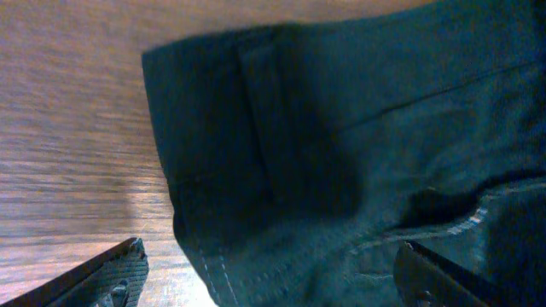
Determine whether the surface at (363, 208) is positioned at a distance of less than 100 millimeters from the camera.
no
What distance separates the surface at (402, 153) from the camera? Answer in mm.
155
How far away from the viewer does the surface at (473, 277) sit? Answer in mm.
67
Distance of the surface at (193, 272) from the lens? Answer in mm.
122
